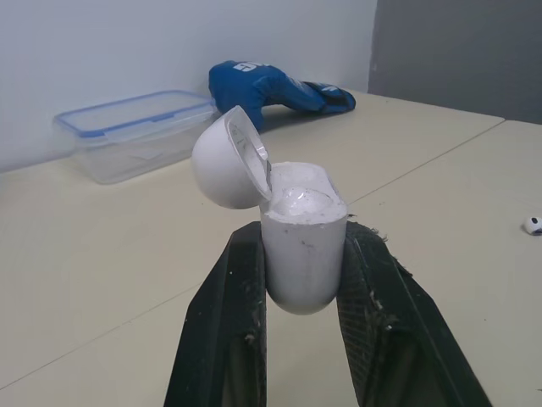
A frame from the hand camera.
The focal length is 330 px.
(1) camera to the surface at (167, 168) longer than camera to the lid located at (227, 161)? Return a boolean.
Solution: true
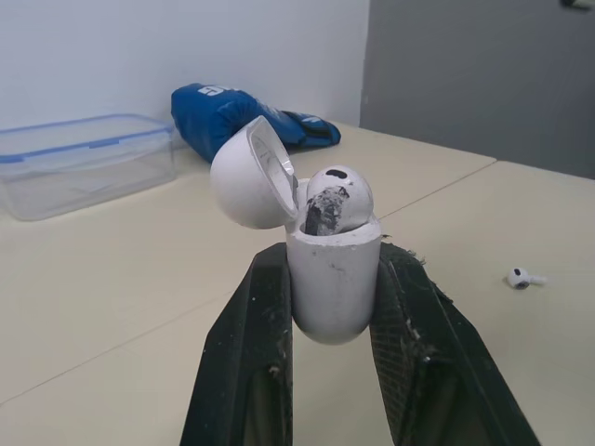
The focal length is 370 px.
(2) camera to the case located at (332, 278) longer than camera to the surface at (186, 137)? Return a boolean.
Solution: false
